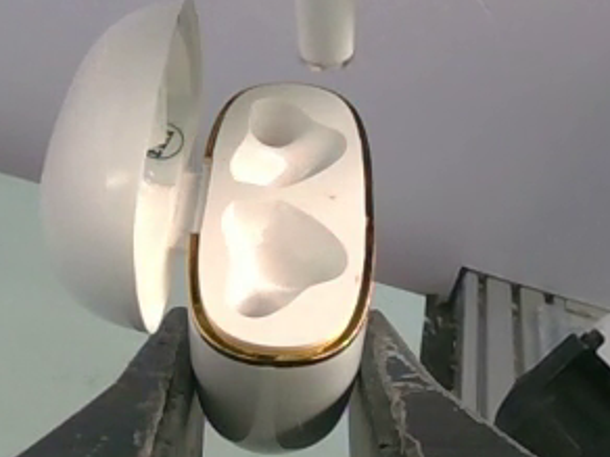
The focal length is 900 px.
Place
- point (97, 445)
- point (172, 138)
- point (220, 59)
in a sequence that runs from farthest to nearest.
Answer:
1. point (220, 59)
2. point (172, 138)
3. point (97, 445)

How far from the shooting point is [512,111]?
0.713 meters

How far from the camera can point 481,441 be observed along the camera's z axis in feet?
0.301

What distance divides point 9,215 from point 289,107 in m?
0.623

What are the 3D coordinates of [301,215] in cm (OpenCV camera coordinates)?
(0.0, -0.2, 11.3)

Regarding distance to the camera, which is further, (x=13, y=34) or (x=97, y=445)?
(x=13, y=34)

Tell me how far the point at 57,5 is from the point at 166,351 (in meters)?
0.668

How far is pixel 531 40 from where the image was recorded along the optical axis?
68.3cm

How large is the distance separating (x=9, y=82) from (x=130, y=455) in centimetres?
74.0

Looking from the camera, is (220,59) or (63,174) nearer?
(63,174)

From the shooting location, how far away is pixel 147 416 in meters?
0.098

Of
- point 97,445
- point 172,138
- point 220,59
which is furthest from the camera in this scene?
point 220,59

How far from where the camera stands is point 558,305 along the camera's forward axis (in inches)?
30.57

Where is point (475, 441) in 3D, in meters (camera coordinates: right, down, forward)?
(0.017, 0.022, 0.092)

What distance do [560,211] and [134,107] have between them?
68.5cm

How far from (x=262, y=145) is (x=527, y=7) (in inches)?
23.38

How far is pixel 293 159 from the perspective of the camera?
0.124 m

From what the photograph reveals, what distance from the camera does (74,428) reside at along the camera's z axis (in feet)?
0.311

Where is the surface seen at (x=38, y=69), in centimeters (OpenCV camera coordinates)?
(-22.7, -13.5, 76.1)

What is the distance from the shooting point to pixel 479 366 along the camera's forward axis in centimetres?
68.1

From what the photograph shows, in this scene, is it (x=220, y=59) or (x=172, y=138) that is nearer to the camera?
(x=172, y=138)

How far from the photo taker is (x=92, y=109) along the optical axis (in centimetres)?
10.2

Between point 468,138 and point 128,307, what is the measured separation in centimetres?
65.2
